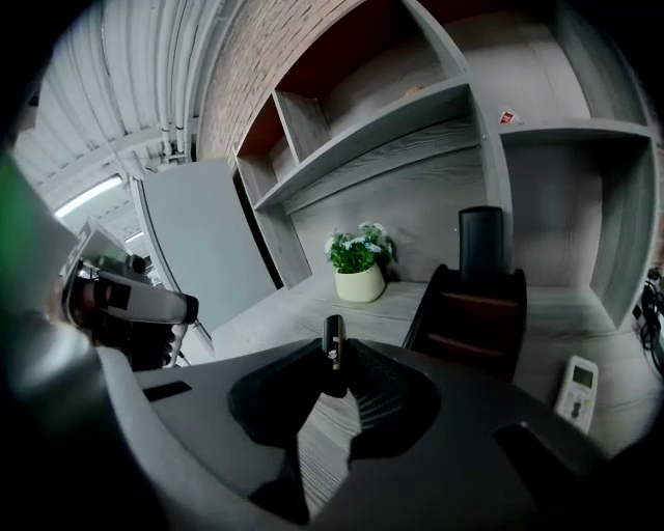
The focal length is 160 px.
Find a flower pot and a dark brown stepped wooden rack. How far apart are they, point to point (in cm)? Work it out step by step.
Flower pot: at (365, 286), depth ≈ 36.2 cm
Dark brown stepped wooden rack: at (464, 325), depth ≈ 13.5 cm
Offset in the image plane ≈ 7.0 cm
Depth offset = 36.2 - 13.5 = 22.7 cm
Distance = √(offset in the image plane² + depth offset²) = √(7.0² + 22.7²) = 23.8 cm
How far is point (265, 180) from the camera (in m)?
0.523
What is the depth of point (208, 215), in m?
0.680
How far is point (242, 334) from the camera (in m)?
0.397
